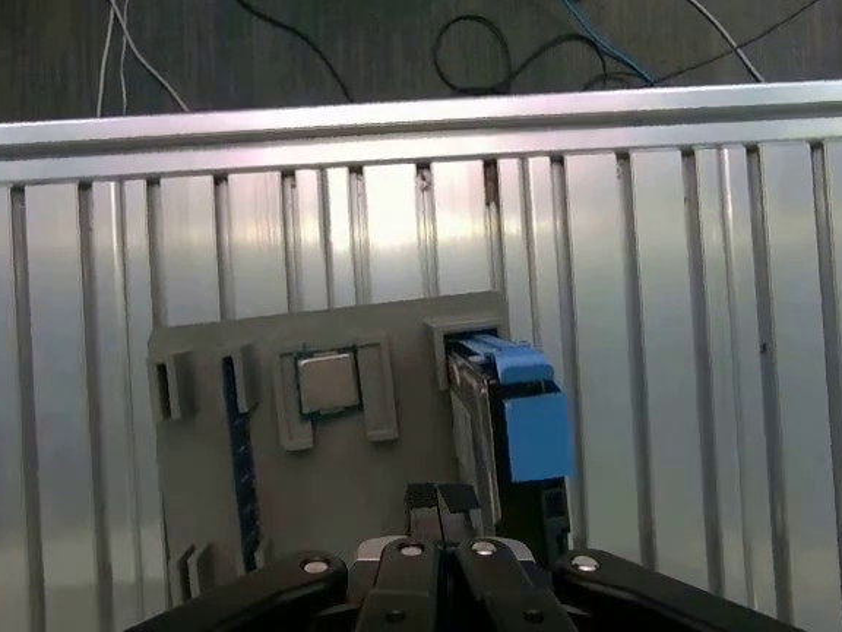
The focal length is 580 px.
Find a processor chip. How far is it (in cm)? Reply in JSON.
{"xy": [326, 382], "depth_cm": 32.1}
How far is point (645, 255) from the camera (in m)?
0.346
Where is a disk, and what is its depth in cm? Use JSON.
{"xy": [499, 414], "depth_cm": 18.5}
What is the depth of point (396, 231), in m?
0.344
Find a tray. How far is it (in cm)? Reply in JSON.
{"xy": [376, 479], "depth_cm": 32.9}
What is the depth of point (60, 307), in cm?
33.9
